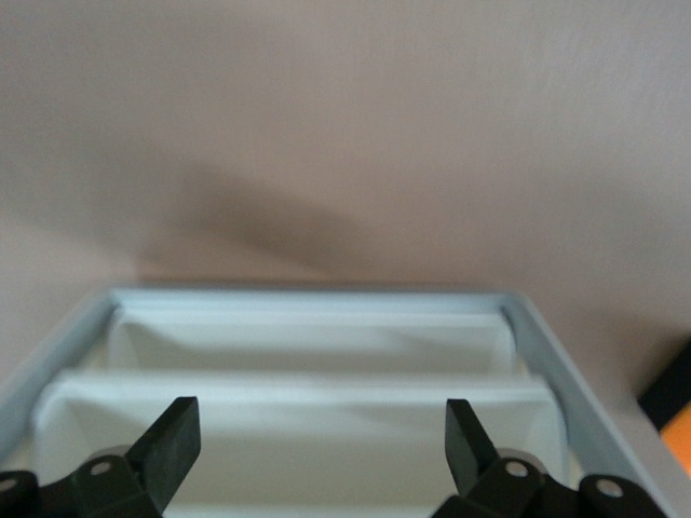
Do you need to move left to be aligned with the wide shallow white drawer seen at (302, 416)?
Yes
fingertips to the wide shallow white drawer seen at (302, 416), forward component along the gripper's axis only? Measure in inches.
The wide shallow white drawer seen at (302, 416): 1.8 inches.
